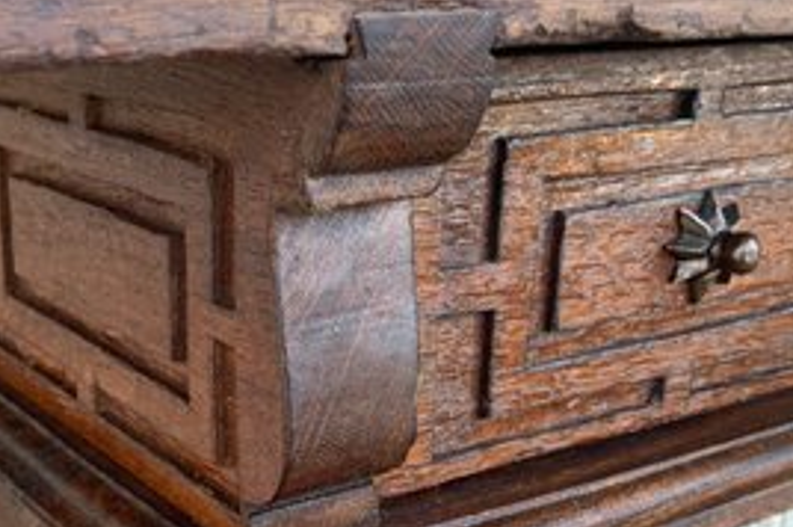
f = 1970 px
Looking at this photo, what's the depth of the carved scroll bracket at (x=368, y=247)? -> About 73.5 cm.
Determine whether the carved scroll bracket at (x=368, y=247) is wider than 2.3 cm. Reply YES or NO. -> YES.
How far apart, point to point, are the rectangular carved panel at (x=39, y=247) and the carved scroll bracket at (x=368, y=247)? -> About 18.5 cm.
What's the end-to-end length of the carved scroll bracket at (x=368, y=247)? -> About 18.9 cm.
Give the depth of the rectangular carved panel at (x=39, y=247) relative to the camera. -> About 86.0 cm.
